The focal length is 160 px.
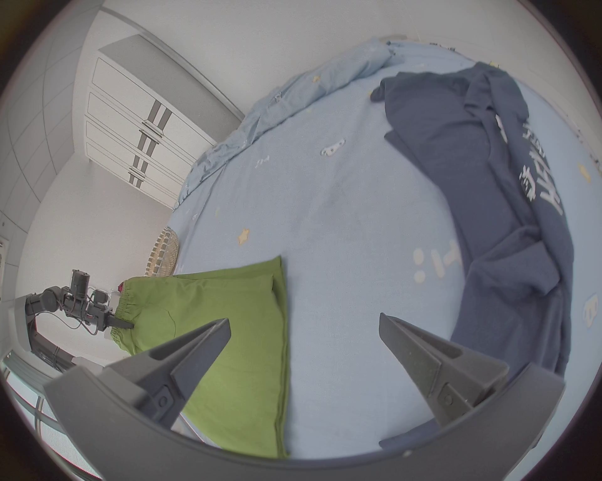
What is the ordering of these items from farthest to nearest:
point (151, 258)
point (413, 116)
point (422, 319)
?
point (151, 258) → point (413, 116) → point (422, 319)

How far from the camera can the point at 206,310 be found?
270 millimetres

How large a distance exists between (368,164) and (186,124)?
4.979 feet

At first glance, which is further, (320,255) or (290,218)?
(290,218)

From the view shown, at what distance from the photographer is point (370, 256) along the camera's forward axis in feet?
0.53

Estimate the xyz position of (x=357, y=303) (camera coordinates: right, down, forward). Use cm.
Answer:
(5.6, 6.1, 14.8)

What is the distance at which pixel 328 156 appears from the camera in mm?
271

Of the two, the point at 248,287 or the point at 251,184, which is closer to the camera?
the point at 248,287

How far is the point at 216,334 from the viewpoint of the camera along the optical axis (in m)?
0.07

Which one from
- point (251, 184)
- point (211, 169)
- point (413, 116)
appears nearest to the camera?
point (413, 116)

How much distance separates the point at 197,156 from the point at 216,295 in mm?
1555

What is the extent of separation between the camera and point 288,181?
304 mm

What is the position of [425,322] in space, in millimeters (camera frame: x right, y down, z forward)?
(105, 69, 107)

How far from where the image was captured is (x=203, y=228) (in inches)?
18.77

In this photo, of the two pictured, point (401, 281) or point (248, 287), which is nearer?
point (401, 281)

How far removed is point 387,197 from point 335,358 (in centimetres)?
18.5

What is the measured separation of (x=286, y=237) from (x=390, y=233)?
0.14 metres

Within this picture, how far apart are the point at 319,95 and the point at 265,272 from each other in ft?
1.91

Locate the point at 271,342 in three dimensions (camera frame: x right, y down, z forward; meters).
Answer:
(-0.034, 0.123, 0.176)

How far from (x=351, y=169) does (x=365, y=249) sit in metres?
0.13

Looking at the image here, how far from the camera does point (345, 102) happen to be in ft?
1.09

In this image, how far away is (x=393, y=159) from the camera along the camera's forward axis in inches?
7.55

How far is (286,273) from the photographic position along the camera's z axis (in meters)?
0.21
